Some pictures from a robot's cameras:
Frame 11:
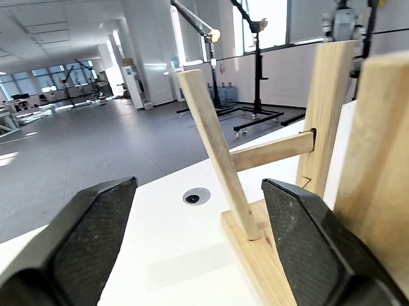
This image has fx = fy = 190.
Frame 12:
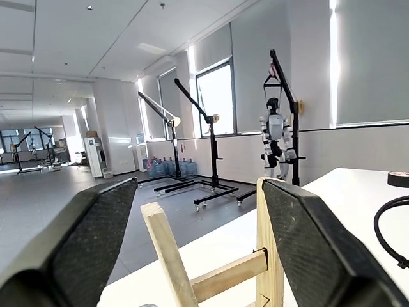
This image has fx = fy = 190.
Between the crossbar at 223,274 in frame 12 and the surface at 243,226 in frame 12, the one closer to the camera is the crossbar at 223,274 in frame 12.
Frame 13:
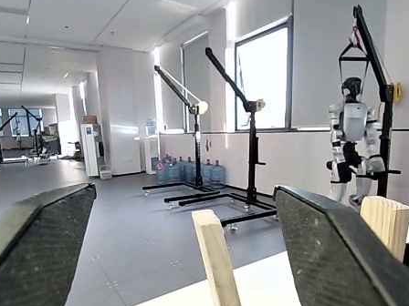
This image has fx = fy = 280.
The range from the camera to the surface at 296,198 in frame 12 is seventy millimetres.
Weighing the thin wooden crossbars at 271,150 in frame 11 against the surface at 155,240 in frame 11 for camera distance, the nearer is the thin wooden crossbars at 271,150 in frame 11.
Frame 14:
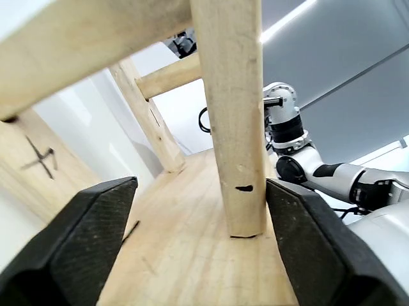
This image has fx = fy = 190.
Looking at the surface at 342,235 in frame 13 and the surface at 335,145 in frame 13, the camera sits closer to the surface at 342,235 in frame 13.
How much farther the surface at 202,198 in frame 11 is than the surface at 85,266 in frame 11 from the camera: three hundred eleven millimetres.
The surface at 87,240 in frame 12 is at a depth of sixty-three millimetres.
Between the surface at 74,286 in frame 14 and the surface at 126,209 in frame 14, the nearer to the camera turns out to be the surface at 74,286 in frame 14.
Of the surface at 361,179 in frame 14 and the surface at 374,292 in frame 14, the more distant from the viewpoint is the surface at 361,179 in frame 14.
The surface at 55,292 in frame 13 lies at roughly seventy millimetres from the camera.
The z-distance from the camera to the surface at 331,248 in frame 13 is sixty-four millimetres.
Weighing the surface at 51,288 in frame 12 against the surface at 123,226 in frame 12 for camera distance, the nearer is the surface at 51,288 in frame 12.
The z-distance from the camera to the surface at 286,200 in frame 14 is eighty millimetres.
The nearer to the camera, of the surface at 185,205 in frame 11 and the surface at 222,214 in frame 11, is the surface at 222,214 in frame 11.
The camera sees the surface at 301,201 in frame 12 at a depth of sixty-eight millimetres.
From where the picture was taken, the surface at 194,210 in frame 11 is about three hundred forty-nine millimetres away.
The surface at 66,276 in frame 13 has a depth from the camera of seventy-seven millimetres.
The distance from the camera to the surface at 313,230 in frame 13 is seventy-one millimetres.
